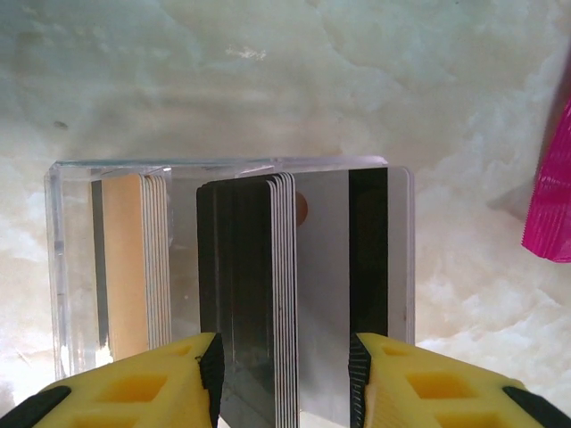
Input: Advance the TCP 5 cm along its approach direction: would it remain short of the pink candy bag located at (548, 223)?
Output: Yes.
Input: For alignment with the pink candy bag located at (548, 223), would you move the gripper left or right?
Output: For the pink candy bag located at (548, 223), it's right.
